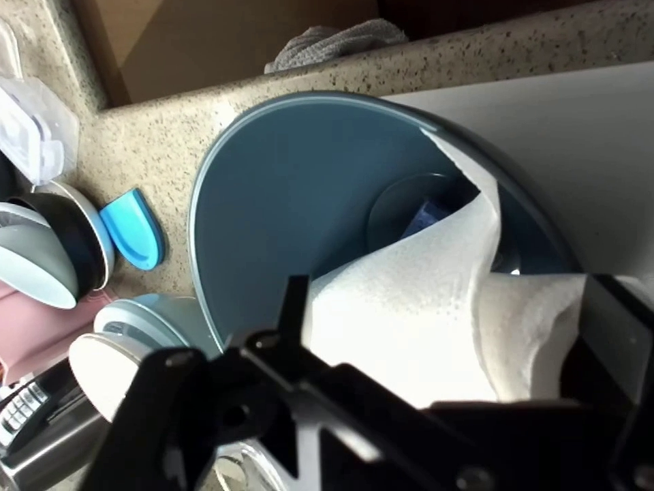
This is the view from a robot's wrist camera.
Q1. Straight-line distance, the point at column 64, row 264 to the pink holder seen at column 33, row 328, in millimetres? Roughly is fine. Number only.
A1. 148

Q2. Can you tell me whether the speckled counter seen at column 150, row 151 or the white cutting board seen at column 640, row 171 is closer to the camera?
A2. white cutting board

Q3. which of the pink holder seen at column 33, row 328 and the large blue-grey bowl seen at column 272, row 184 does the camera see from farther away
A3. pink holder

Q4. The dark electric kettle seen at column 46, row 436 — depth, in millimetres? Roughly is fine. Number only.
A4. 655

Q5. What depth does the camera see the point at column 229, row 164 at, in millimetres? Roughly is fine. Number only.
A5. 327

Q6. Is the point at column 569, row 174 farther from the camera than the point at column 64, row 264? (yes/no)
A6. No

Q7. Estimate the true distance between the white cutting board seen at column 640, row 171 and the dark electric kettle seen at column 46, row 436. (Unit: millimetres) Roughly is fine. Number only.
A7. 714

